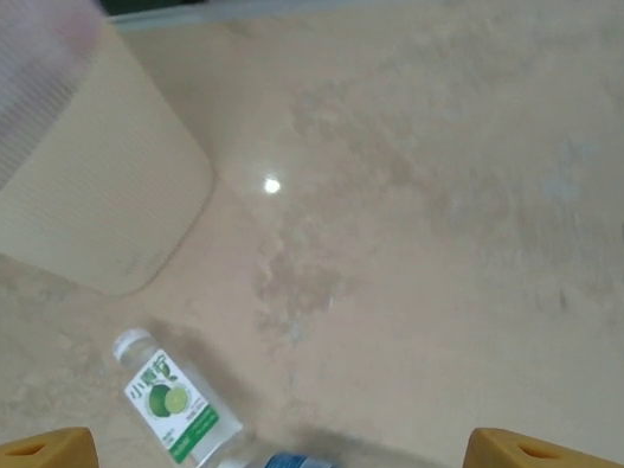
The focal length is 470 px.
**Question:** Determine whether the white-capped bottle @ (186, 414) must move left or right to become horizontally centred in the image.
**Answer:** right

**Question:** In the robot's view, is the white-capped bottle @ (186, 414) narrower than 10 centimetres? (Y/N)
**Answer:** Y

